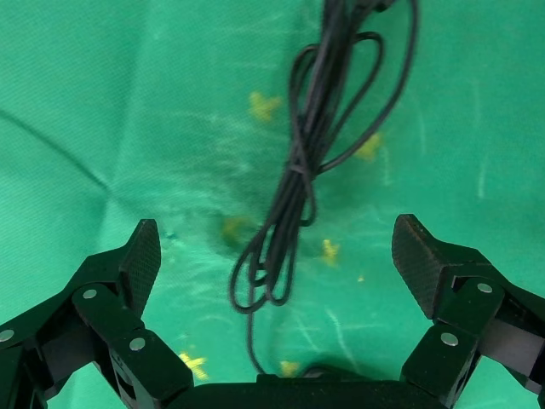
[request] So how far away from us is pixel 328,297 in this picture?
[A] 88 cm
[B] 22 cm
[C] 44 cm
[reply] [B] 22 cm
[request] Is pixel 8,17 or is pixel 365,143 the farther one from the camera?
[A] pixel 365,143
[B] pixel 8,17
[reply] [A] pixel 365,143
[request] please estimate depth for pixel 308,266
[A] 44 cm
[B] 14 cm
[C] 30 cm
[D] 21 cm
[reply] [D] 21 cm
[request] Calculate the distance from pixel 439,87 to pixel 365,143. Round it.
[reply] 4 cm
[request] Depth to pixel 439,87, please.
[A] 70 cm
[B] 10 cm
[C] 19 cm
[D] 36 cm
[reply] [C] 19 cm
